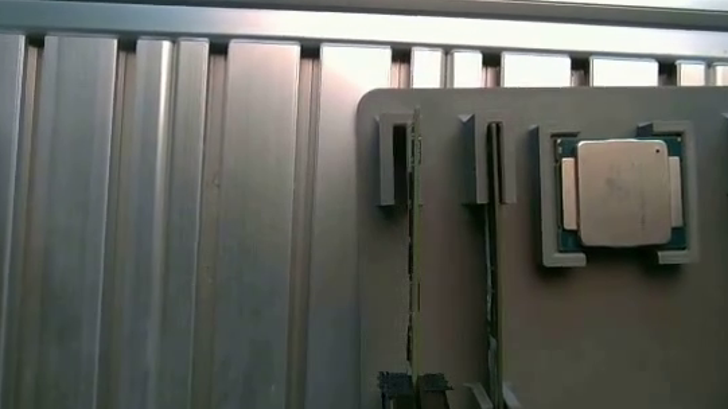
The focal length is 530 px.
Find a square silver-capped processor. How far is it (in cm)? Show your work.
Location: (622, 174)
Endpoints: (623, 140), (623, 246)
Apparent span = 246 - 140 = 106 px
True span ~ 4.2 cm
Depth = focal length * true span / apparent span = 530 * 4.2 / 106 = 21.0 cm
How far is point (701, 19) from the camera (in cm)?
24.1
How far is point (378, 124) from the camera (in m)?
0.224
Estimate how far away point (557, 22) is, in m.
0.238
